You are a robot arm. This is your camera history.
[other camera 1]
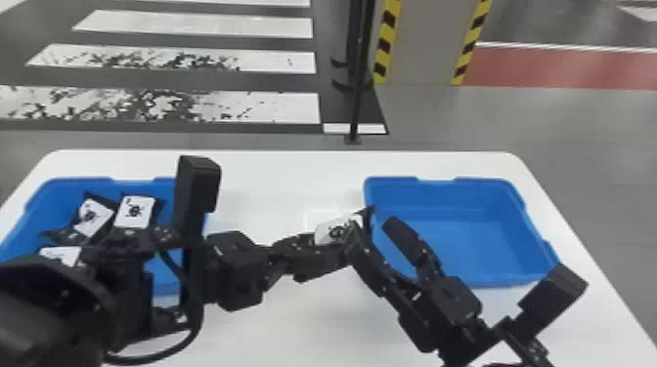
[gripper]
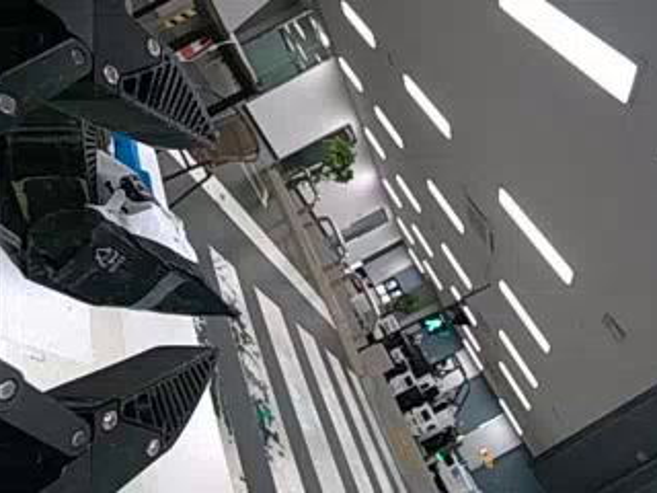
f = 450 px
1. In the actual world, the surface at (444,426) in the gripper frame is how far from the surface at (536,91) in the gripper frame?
7.60 metres
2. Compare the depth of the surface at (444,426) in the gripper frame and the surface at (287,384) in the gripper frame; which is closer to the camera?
the surface at (287,384) in the gripper frame
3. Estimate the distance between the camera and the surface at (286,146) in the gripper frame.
7.93 metres
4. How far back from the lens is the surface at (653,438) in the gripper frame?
1.29 metres
